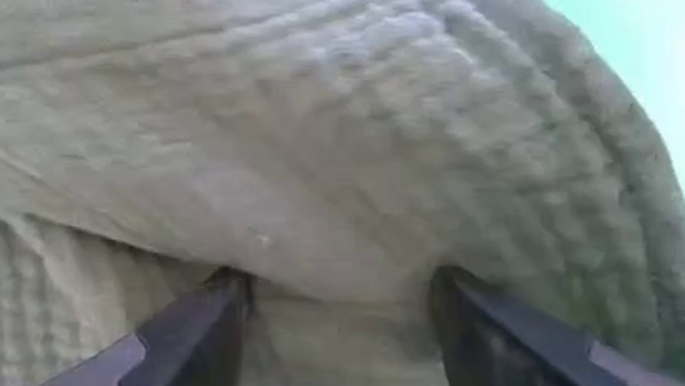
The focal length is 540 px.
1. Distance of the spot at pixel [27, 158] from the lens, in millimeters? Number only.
98
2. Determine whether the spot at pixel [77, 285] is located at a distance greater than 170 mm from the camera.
no
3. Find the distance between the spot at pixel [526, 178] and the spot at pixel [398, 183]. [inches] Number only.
0.9
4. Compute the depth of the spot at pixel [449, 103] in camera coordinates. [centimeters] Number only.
10.4
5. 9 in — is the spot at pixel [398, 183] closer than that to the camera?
yes
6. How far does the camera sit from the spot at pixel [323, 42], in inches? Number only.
4.0
